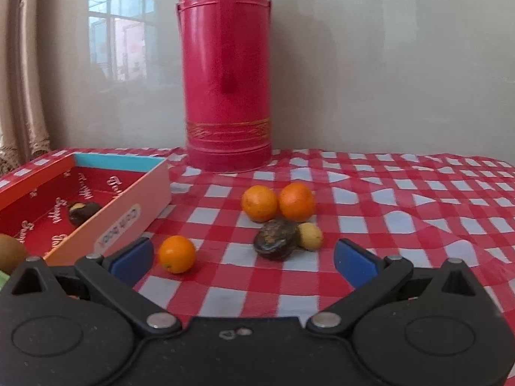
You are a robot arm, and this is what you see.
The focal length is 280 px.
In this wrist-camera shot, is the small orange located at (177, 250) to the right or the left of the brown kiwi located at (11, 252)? right
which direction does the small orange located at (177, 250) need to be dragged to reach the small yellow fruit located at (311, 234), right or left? right
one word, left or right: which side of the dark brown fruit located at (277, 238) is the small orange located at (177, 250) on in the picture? left
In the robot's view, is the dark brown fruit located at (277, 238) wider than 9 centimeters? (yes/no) no
